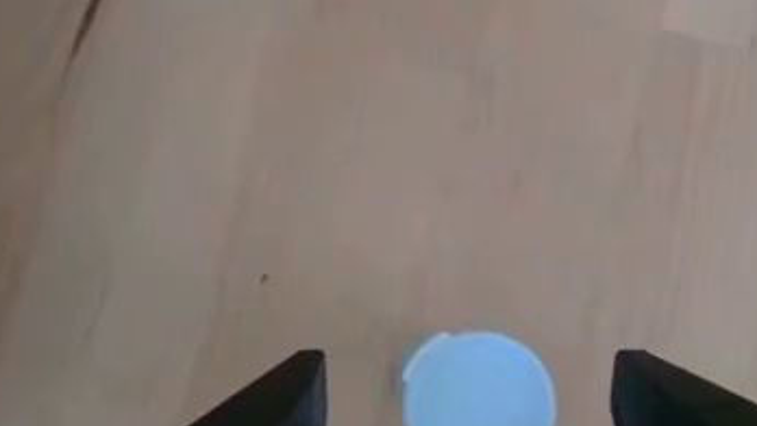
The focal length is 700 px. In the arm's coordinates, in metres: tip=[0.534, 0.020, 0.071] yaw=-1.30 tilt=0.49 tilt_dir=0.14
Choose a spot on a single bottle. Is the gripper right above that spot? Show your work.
Single bottle: at (479, 407)
Going straight down, the gripper lands at: (458, 395)
Offset right in the image ≈ 0.004 m
Offset up in the image ≈ -0.002 m
Image right, in the arm's axes = (cos(yaw), sin(yaw)) = (cos(-1.30), sin(-1.30)) = (0.267, -0.964)
Image up, in the arm's axes = (-sin(yaw), cos(yaw)) = (0.964, 0.267)
Move = offset right × image right + offset up × image up = 0.004 × (0.267, -0.964) + (-0.002) × (0.964, 0.267) = (-0.001, -0.004) m
Goal = tip + move = (0.534, 0.020) + (-0.001, -0.004) = (0.533, 0.016) m
Distance to move = √((-0.001)² + (-0.004)²) = 0.004 m
Lined up (within 0.02 m)? 0.004 < 0.02, so yes
